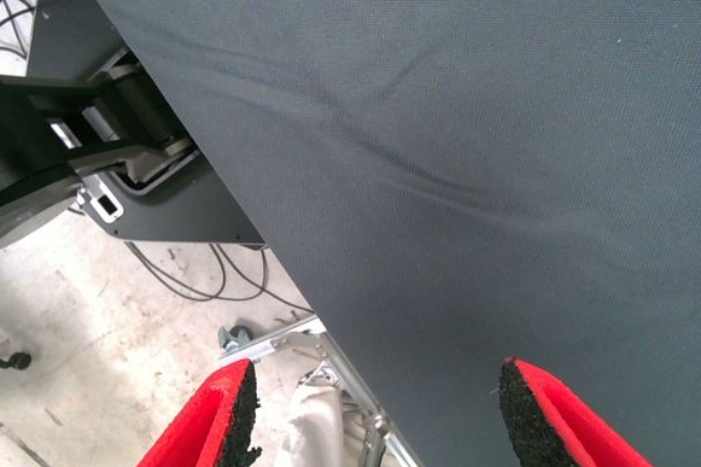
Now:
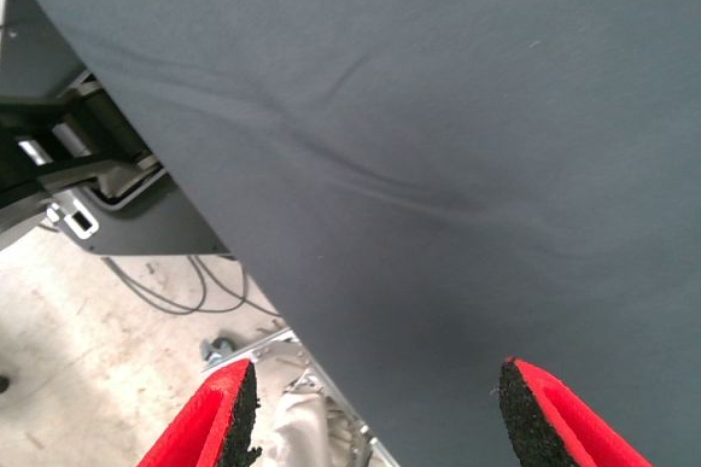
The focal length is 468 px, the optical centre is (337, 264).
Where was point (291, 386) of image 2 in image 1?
[306, 378]
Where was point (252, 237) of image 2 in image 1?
[295, 235]
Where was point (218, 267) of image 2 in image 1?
[239, 255]
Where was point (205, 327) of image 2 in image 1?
[224, 315]
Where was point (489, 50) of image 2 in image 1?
[566, 46]
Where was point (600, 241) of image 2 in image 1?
[670, 257]
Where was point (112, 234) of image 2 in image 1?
[136, 219]
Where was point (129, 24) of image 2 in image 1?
[179, 8]
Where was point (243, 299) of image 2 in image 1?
[262, 289]
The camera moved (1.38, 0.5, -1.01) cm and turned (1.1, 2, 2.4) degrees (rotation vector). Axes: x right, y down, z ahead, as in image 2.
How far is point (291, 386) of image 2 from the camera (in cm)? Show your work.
Match in image 1: (306, 378)
Lens distortion: small
Corrected for the turn = (306, 378) rotated by (-1.1, -2, -2.4) degrees = (294, 389)
Parallax in x = 294 - 291 = 3 px, too small to triangulate
Depth by eye: about 141.1 cm
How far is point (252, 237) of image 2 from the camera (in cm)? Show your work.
Match in image 1: (295, 235)
Lens distortion: small
Corrected for the turn = (295, 235) rotated by (-1.1, -2, -2.4) degrees = (278, 246)
Parallax in x = 278 - 252 = 26 px
Pixels from centre = 278 - 337 = -59 px
Depth = (focal length * move right - pixels from centre * move ahead) / parallax = (468 * 1.38 - (-59) * (-1.01)) / 26 = (645.84 - 59.59) / 26 = 586.25 / 26 = 22.5 cm
